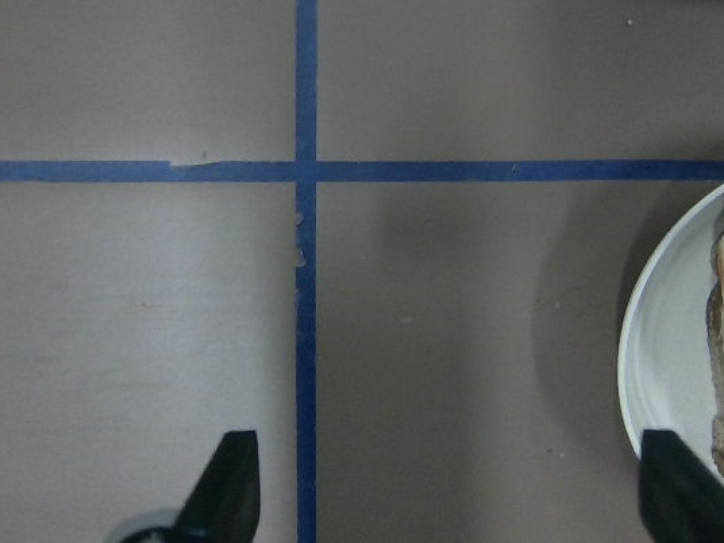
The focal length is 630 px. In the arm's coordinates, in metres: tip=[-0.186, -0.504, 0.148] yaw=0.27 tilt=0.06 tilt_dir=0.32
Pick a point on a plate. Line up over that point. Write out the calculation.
Plate: pixel (663, 359)
Spot straight below the gripper: (402, 303)
Offset right in the picture: about 0.131 m
Offset up in the picture: about -0.033 m
Picture right, in the arm's axes = (cos(yaw), sin(yaw)) = (cos(0.27), sin(0.27)) = (0.964, 0.267)
Picture up, in the arm's axes = (-sin(yaw), cos(yaw)) = (-0.267, 0.964)
Move = offset right * picture right + offset up * picture up = 0.131 * (0.964, 0.267) + (-0.033) * (-0.267, 0.964) = (0.135, 0.003) m
Target = tip + move = (-0.186, -0.504) + (0.135, 0.003) = (-0.051, -0.501) m
Length of the move = sqrt(0.135^2 + 0.003^2) = 0.135 m
Lined up before the move (within 0.02 m)? 0.135 >= 0.02, so no
